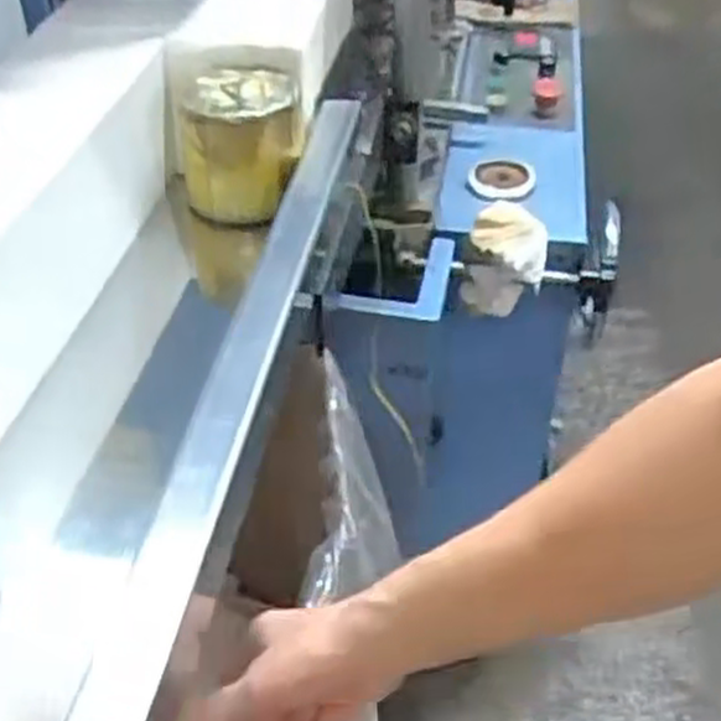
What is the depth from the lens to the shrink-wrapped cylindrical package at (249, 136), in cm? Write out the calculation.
Edges: (239, 65), (239, 228)
Actual span across the view ≈ 13.0 cm
Span in the image = 228 − 65 = 163 px
Focal length ≈ 960 px
Distance from the camera = focal length × actual span ÷ span in the image = 960 × 13.0 ÷ 163 = 76.6 cm
